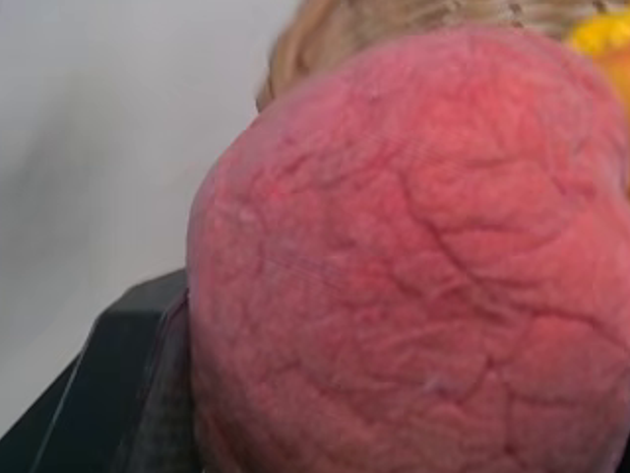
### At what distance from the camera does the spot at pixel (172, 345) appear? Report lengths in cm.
7.3 cm

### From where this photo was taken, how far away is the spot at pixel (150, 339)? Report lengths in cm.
7.1 cm

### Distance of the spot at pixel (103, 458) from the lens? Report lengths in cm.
6.1 cm

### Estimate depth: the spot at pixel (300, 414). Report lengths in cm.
6.8 cm

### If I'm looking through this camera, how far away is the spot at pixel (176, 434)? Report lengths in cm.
7.3 cm

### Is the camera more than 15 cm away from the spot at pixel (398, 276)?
no

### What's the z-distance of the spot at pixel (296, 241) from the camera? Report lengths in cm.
7.1 cm

